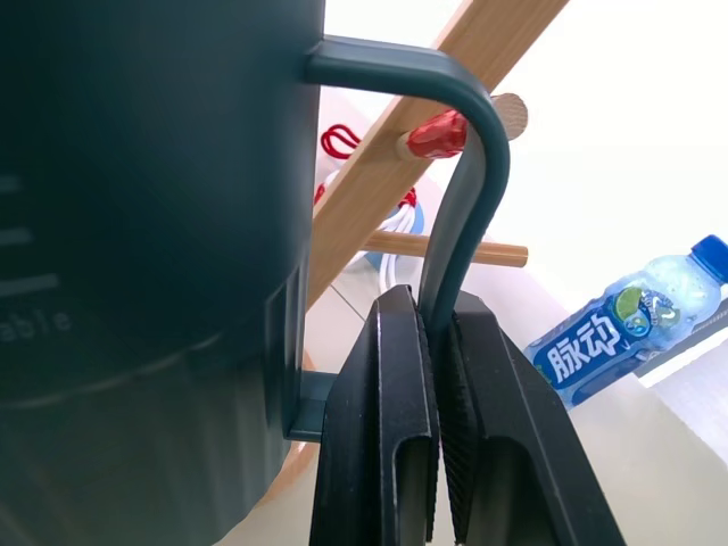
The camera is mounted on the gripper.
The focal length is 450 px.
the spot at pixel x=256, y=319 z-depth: 7.0 centimetres
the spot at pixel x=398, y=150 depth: 14.9 centimetres
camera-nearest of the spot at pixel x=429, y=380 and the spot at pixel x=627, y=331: the spot at pixel x=429, y=380
